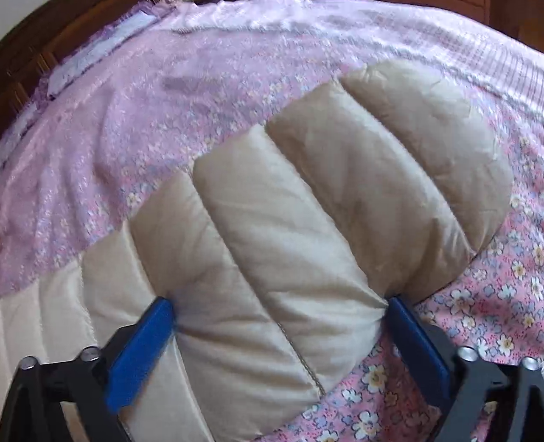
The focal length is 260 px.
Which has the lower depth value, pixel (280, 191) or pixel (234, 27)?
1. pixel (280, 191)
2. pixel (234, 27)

1

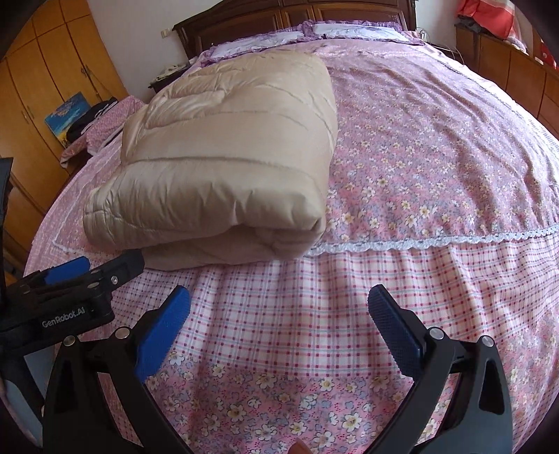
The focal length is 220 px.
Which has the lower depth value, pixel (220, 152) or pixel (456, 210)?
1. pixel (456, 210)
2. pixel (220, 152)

2

